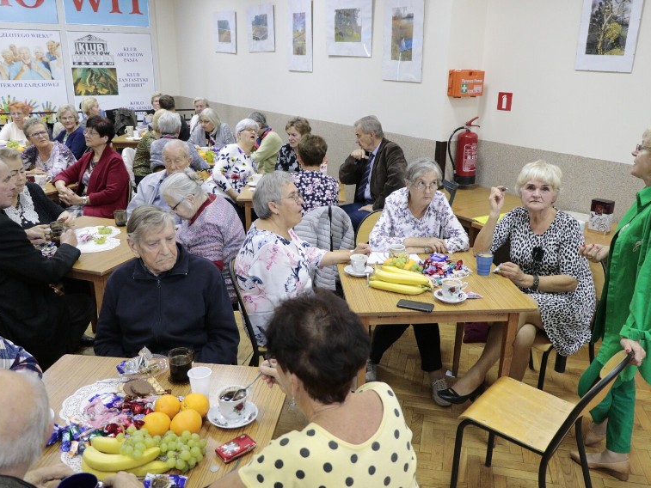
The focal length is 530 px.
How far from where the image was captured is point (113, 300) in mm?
2289

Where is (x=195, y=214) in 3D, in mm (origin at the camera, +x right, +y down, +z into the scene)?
(-772, -176, 3160)

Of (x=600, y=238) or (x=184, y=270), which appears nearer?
(x=184, y=270)

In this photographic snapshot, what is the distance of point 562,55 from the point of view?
4.30 meters

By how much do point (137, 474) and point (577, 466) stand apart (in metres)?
2.22

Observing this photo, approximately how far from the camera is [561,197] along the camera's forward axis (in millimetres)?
4451

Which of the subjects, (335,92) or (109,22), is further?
(109,22)

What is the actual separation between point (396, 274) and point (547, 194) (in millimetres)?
981

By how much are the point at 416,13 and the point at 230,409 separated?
4551 mm

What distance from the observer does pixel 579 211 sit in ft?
14.2

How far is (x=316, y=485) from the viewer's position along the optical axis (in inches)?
46.8

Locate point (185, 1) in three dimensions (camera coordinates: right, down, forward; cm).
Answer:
(-269, -466, 1020)

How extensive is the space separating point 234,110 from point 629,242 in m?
7.70

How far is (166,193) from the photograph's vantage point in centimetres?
307

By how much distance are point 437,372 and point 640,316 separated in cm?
144

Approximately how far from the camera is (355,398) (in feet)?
4.41

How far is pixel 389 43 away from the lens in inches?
217

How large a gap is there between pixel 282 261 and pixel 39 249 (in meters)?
1.68

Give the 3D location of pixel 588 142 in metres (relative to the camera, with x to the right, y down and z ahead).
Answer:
(2.11, -0.82, 4.20)

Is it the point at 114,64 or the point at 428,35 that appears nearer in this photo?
the point at 428,35

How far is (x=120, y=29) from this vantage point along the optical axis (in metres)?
10.2

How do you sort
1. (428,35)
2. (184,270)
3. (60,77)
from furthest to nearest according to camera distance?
(60,77)
(428,35)
(184,270)

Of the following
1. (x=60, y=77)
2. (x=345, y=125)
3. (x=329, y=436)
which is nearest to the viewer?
(x=329, y=436)
